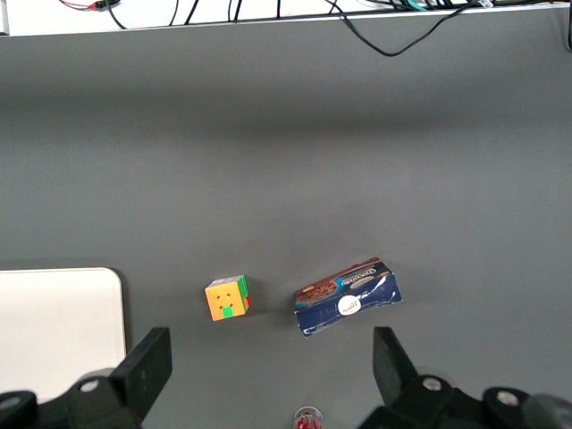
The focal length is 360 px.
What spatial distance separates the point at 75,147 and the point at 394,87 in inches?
22.48

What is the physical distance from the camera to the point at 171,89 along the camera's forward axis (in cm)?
62.3

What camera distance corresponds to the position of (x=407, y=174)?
622 millimetres

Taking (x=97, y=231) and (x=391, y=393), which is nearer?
(x=391, y=393)

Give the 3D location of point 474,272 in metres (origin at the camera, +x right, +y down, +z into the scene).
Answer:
(0.323, 0.107, 0.630)

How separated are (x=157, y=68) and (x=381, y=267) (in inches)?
20.04

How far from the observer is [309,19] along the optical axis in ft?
1.983

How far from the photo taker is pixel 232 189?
631 millimetres

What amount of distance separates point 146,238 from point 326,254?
32.6 cm

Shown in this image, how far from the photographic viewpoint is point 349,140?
2.037 ft

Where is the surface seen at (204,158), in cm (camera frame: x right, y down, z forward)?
(-15.5, -9.4, 62.8)

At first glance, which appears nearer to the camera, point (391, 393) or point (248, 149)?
point (391, 393)

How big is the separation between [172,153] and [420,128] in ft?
1.436

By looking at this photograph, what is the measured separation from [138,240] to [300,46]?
447mm

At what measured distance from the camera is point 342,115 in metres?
0.618

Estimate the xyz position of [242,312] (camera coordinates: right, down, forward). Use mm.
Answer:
(-78, 160, 564)

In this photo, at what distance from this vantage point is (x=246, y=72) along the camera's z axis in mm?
618

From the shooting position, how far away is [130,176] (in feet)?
2.083

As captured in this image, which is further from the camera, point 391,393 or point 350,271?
point 350,271

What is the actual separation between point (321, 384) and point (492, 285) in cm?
35.4

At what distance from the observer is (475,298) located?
0.632 meters
